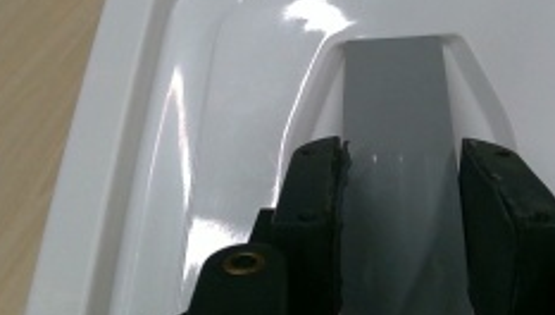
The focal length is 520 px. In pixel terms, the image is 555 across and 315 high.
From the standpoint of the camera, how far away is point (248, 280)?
0.221 feet

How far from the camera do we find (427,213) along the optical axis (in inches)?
3.62

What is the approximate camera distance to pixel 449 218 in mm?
91

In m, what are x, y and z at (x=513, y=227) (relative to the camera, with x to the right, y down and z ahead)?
(0.033, 0.010, 0.068)

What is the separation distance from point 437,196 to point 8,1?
38.7 cm

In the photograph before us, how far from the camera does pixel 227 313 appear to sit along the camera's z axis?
62 millimetres

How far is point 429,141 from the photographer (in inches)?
3.86

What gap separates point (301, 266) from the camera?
76 millimetres

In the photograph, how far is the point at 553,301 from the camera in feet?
0.23

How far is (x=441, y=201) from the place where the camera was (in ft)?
0.30

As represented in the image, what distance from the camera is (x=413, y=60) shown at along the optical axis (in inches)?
4.50

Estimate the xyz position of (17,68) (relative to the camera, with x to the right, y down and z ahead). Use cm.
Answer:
(-16.6, -5.8, 36.2)

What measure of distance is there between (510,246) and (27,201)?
302mm

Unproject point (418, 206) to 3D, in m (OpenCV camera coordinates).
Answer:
(0.026, 0.009, 0.093)
